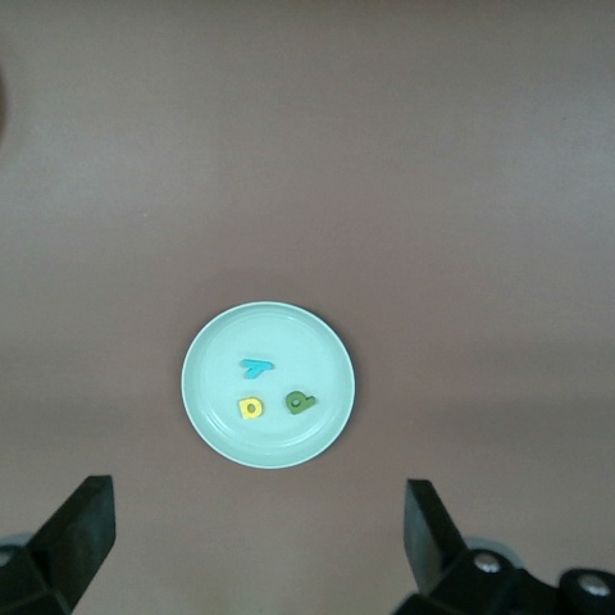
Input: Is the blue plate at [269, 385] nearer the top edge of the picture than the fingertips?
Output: Yes.
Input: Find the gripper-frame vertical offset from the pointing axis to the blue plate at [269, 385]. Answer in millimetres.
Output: Move the gripper 78 mm down.
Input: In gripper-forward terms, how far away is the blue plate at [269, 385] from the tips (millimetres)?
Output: Still 418 mm.
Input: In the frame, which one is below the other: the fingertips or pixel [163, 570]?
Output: Pixel [163, 570] appears below the fingertips in the frame.
